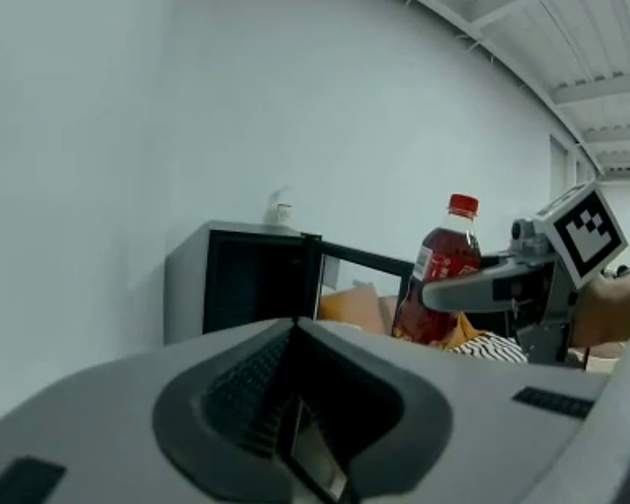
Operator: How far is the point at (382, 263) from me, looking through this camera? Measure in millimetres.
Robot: Looks like 686 millimetres.
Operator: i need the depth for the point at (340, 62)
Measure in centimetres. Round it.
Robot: 116 centimetres, roughly.
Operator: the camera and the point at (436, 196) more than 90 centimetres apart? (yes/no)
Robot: yes
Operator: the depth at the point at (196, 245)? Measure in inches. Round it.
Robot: 42 inches from the camera.
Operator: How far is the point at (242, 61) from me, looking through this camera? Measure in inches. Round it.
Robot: 38 inches or so.
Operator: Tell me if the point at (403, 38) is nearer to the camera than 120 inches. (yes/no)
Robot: yes
